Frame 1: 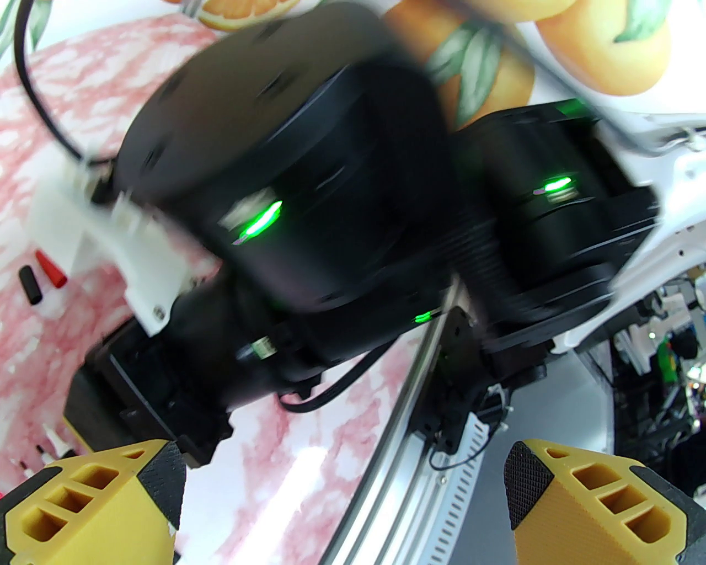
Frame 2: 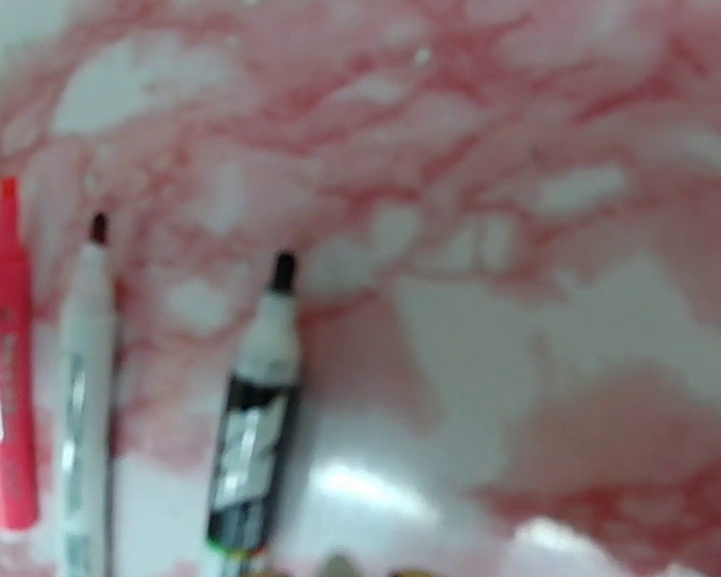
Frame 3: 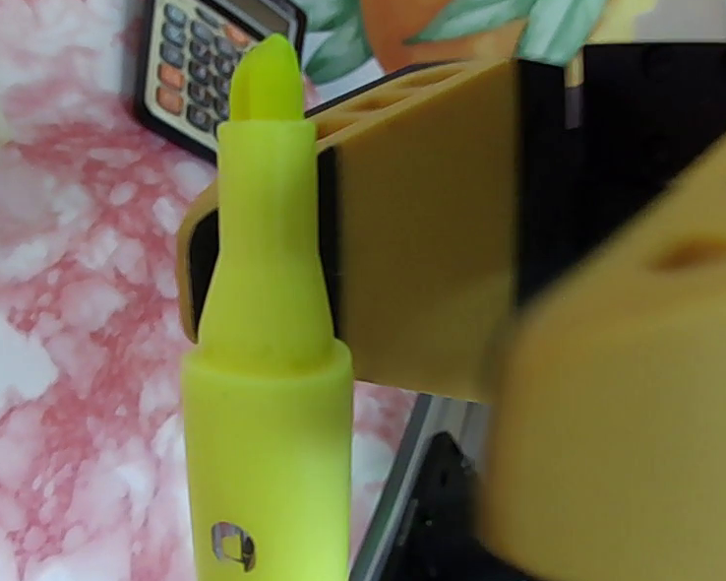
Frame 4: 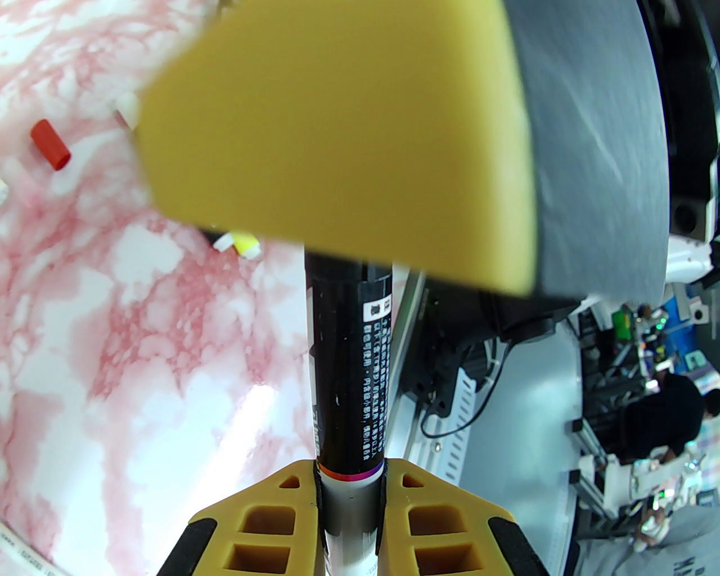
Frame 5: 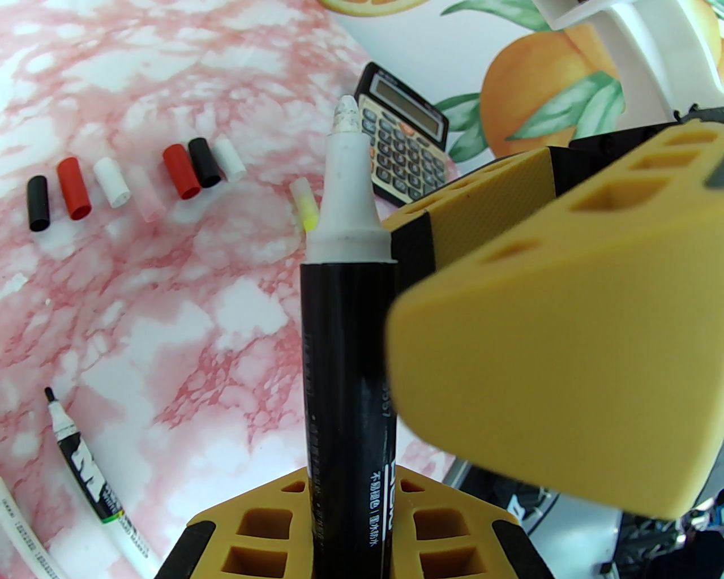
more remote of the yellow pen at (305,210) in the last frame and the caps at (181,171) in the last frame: the yellow pen
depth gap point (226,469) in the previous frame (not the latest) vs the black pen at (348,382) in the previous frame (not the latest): 5.2 inches
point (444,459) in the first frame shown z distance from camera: 14.0 inches
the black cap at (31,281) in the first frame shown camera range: 8.2 inches
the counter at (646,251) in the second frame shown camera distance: 4.3 inches
